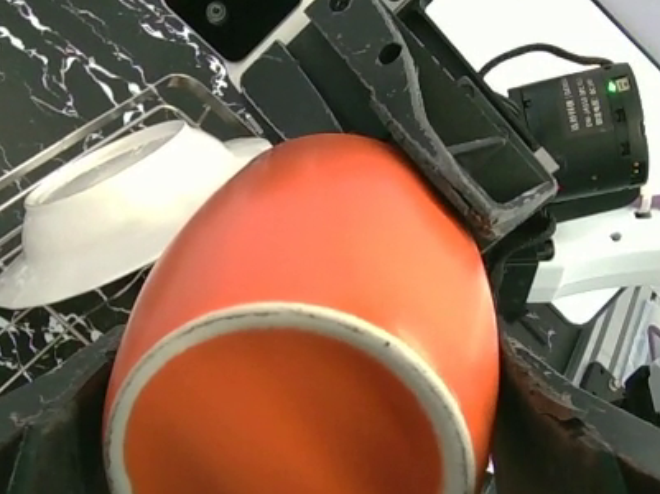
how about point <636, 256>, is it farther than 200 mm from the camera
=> yes
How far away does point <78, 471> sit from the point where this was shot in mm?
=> 97 mm
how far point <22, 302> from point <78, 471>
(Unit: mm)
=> 305 mm
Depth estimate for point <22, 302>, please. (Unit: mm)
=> 368 mm
